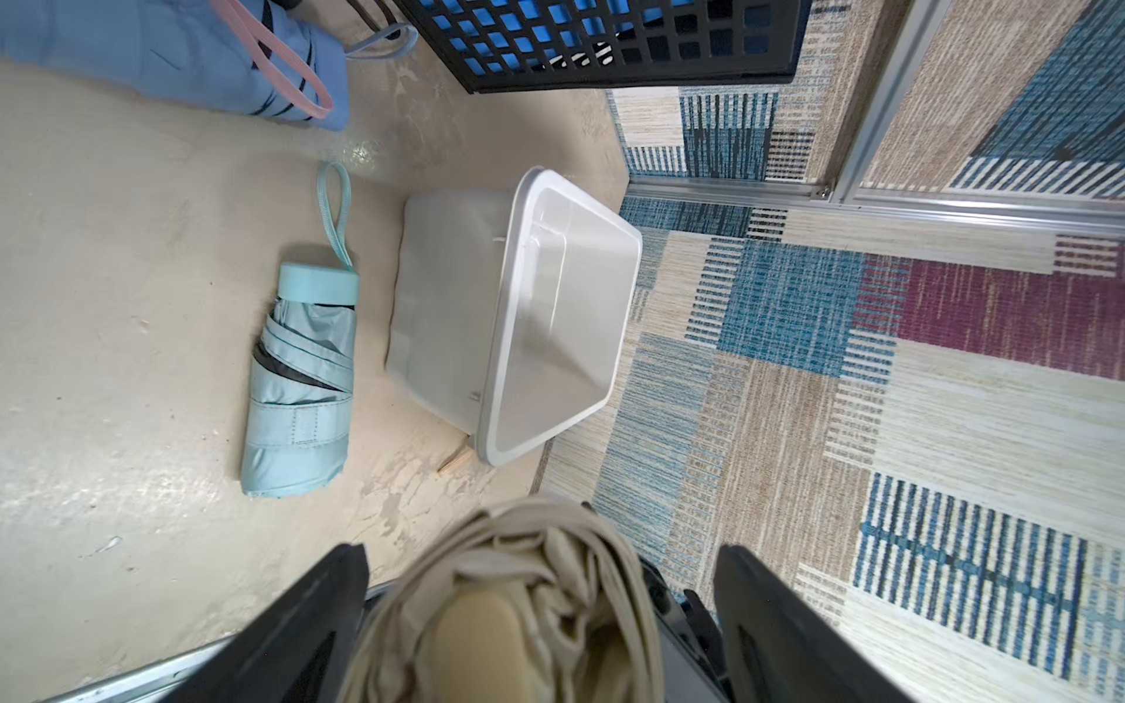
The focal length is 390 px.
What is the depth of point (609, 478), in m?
0.76
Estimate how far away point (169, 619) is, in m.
0.26
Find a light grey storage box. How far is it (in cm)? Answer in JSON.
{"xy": [506, 340], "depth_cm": 27.4}
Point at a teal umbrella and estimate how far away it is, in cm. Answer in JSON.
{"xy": [303, 384], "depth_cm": 27.4}
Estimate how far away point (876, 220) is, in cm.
67.8
